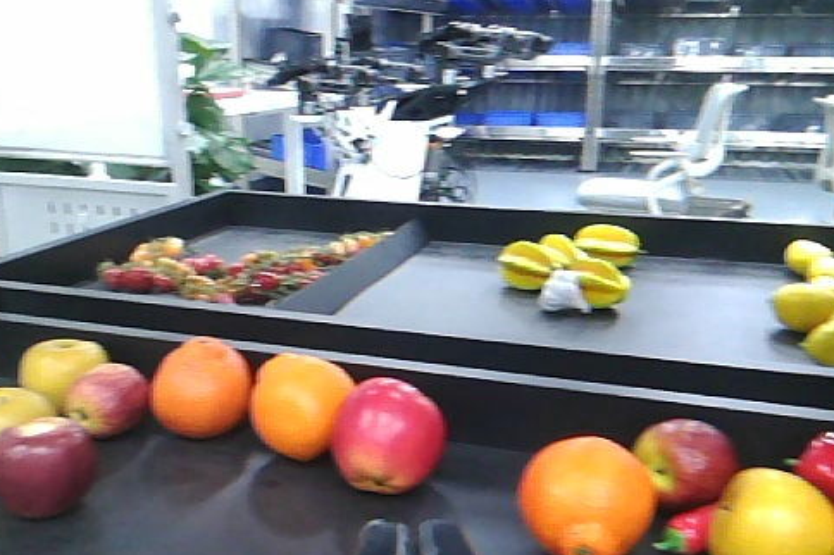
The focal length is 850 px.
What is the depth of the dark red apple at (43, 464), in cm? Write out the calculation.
Actual span ≈ 7.6 cm
Endpoints: (43, 419), (43, 517)
Span in the image = 517 - 419 = 98 px
Depth = focal length · actual span / span in the image = 850 · 7.6 / 98 = 65.9 cm
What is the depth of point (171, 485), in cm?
72.2
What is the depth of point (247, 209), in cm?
169.4
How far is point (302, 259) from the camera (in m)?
1.347
